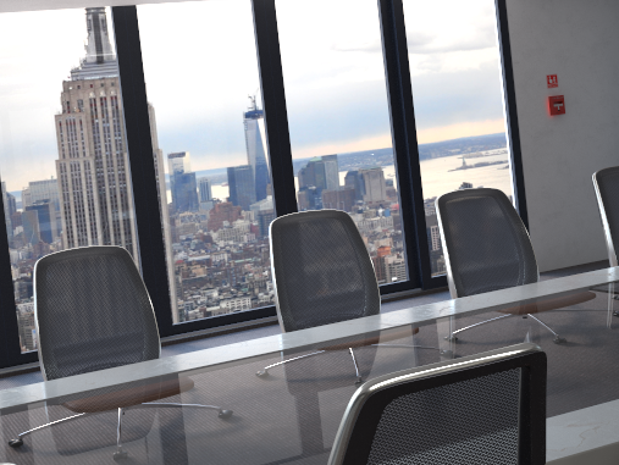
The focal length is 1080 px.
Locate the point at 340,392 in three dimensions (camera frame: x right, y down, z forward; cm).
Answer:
(9, 49, 337)

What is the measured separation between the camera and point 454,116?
925 cm

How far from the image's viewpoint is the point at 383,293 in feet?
29.7

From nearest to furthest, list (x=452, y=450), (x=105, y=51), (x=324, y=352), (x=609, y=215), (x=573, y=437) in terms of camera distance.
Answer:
1. (x=452, y=450)
2. (x=573, y=437)
3. (x=324, y=352)
4. (x=609, y=215)
5. (x=105, y=51)

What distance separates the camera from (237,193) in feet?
27.7

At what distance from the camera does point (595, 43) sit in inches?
388

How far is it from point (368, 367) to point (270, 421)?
0.61 metres

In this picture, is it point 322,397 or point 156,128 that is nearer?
point 322,397

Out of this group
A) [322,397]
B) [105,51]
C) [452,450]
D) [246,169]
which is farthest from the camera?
[246,169]

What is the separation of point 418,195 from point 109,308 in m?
5.11

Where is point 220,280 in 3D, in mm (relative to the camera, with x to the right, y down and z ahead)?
(-693, 367, 8433)

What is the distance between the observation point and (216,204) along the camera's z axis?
330 inches

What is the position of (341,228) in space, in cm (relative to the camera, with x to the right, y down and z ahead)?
(14, -2, 493)

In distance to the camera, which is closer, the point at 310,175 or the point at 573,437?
the point at 573,437

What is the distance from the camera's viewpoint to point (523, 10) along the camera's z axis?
9472 millimetres

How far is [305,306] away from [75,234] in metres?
3.56

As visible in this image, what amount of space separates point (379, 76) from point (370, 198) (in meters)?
1.02

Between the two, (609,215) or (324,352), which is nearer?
(324,352)

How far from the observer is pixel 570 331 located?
12.7 feet

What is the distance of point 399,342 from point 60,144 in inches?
178

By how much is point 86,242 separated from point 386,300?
2.55m

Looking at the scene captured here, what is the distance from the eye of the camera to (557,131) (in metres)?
9.69

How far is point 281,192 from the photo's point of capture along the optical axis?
8.61m
